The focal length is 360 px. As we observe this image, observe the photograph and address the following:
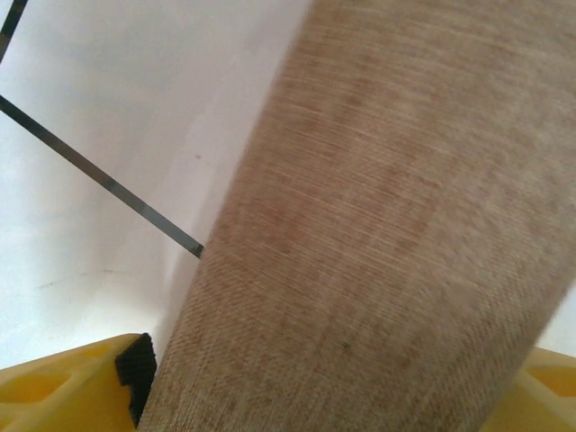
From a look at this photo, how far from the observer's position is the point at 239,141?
0.10m

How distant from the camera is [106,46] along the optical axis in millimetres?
98

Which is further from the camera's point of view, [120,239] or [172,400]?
[120,239]

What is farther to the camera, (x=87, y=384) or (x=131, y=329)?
(x=131, y=329)

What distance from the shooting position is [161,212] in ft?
0.34

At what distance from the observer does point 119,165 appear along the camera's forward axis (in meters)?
0.10

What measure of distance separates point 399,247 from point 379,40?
35 millimetres

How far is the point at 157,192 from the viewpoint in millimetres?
101

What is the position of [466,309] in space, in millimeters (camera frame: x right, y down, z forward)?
(30, 15, 60)

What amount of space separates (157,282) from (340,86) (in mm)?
77

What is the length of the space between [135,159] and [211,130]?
0.03 metres

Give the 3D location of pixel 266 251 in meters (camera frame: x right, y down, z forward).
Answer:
(-0.004, 0.006, 0.063)

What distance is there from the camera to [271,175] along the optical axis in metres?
0.06

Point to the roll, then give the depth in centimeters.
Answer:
(378, 217), 5.9 centimeters

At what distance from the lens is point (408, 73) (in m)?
0.06

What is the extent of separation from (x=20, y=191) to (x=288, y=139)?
9.5cm

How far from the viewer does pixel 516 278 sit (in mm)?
59
